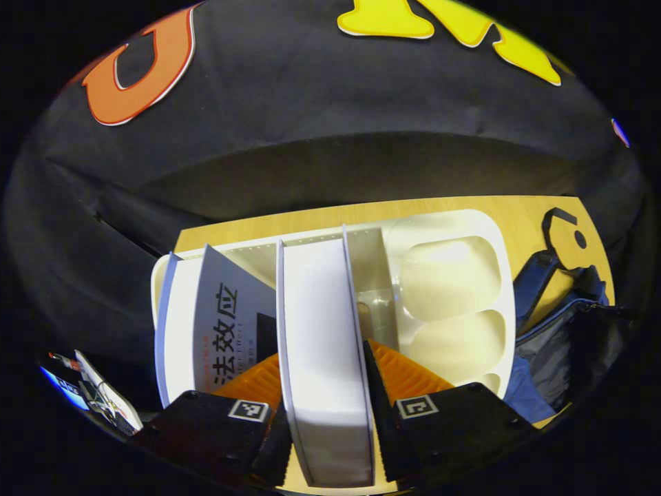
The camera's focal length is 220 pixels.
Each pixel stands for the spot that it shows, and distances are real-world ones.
Input: How far do you reckon the spot at (463, 221) is from the spot at (253, 324)?
Output: 0.17 m
Input: When you look at this picture and think about how far things are from the camera, which would you say is nearer, the spot at (248, 202) or the spot at (316, 100)?
Output: The spot at (316, 100)
Input: What's the depth of the spot at (253, 324) in this frame?
Output: 0.14 m
Input: Estimate depth: the spot at (502, 191).
Output: 0.33 m
Input: Compute the norm of the vector from the spot at (502, 191) to the spot at (248, 202).
Output: 0.51 m
Input: Farther one, the spot at (463, 221) or the spot at (320, 201)?
Output: The spot at (320, 201)
